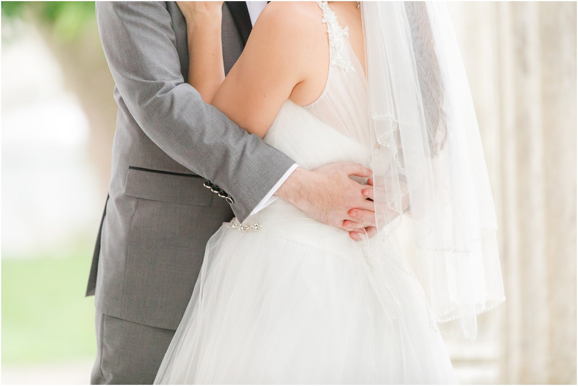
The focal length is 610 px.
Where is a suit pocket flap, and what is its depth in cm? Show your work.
Position in the image: (166, 187)
Edge pixels: (126, 180), (211, 194)
Span in the image = √((211 - 126)² + (194 - 180)²) = 86 px
True span ≈ 15.9 cm
Depth = focal length · true span / span in the image = 610 · 15.9 / 86 = 112.8 cm
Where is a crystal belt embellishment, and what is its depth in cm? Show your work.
Position in the image: (244, 226)
Edge pixels: (231, 224), (261, 227)
Span in the image = √((261 - 231)² + (227 - 224)²) = 30 px
True span ≈ 5.1 cm
Depth = focal length · true span / span in the image = 610 · 5.1 / 30 = 103.7 cm
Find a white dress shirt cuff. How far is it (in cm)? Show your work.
Position in the image: (273, 191)
Edge pixels: (254, 213), (296, 164)
Span in the image = √((296 - 254)² + (213 - 164)²) = 65 px
True span ≈ 10.4 cm
Depth = focal length · true span / span in the image = 610 · 10.4 / 65 = 97.6 cm
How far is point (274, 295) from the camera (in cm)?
94.7
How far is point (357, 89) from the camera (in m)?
0.980
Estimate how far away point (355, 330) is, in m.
0.932
